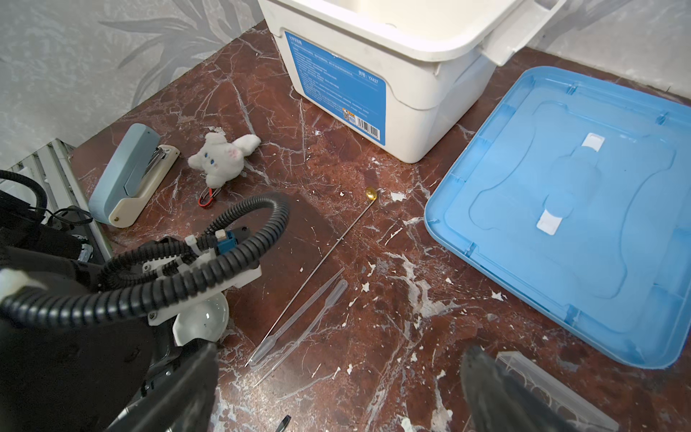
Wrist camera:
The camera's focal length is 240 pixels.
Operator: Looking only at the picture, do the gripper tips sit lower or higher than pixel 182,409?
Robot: In the picture, the gripper tips appear higher than pixel 182,409.
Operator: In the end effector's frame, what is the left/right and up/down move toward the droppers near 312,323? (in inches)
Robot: The gripper should go 1.0 inches to the left and 5.5 inches down.
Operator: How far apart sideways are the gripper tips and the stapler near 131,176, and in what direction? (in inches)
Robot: 12.0 inches to the left, more or less.
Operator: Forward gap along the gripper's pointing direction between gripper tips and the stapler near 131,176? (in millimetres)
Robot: Roughly 296 millimetres.
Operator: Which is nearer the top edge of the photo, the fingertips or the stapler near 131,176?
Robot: The stapler near 131,176 is closer to the top edge than the fingertips.
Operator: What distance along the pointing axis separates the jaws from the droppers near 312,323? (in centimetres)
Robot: Roughly 13.6 centimetres ahead of the tips.
